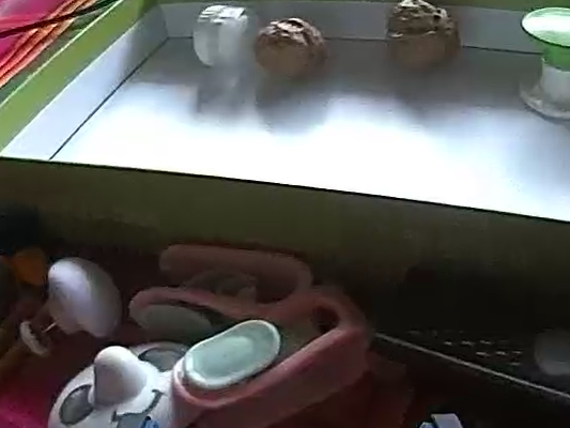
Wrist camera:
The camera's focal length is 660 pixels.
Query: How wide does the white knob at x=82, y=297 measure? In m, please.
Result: approx. 0.020 m
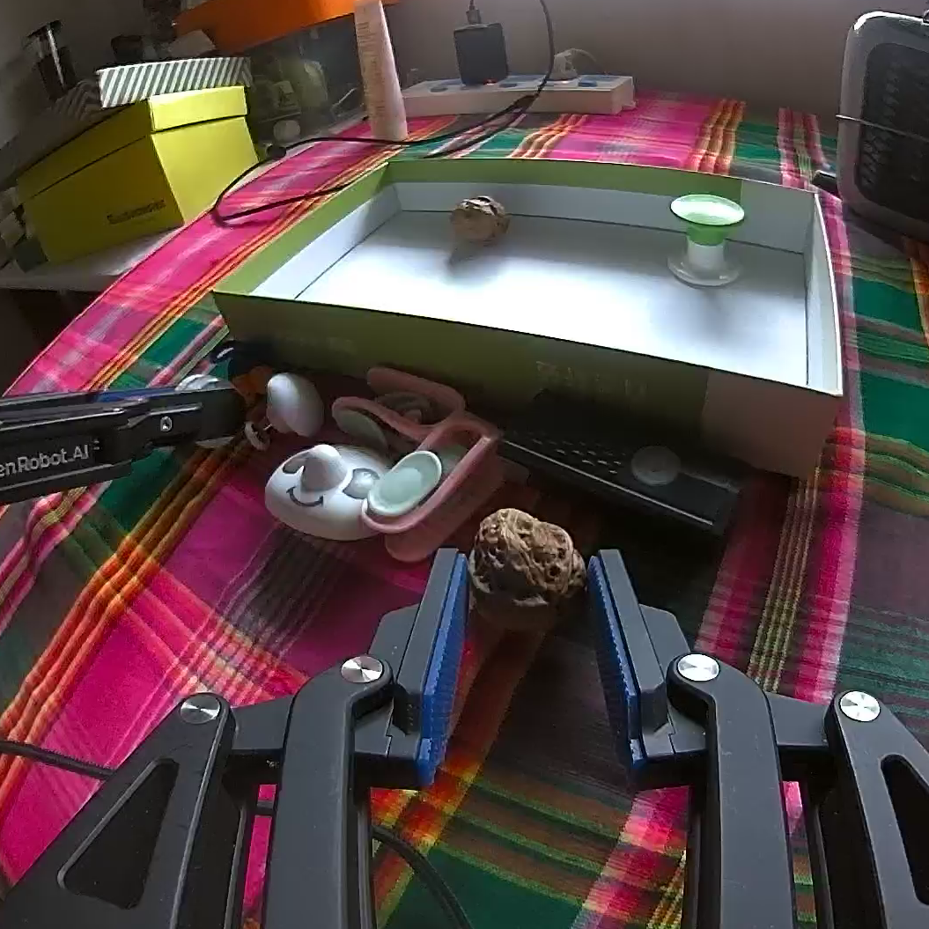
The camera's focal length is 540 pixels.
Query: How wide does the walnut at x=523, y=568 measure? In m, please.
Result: approx. 0.026 m
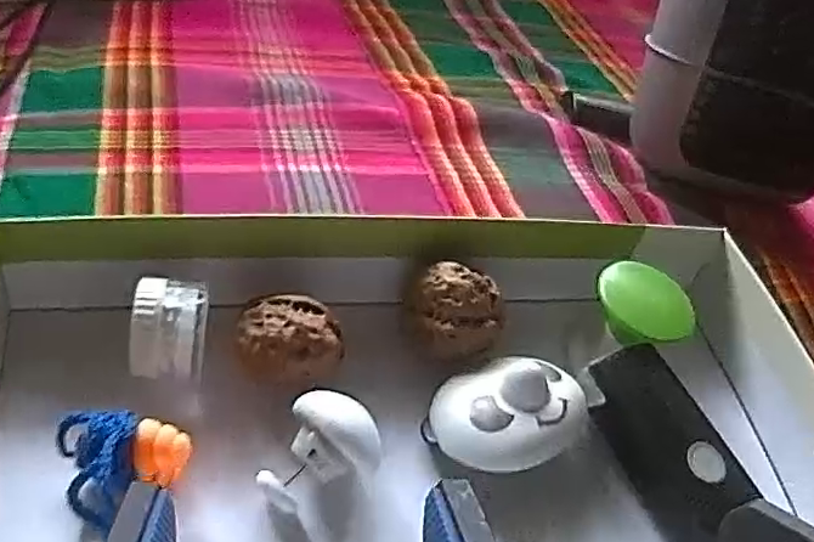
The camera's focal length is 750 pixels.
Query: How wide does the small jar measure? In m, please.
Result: approx. 0.019 m
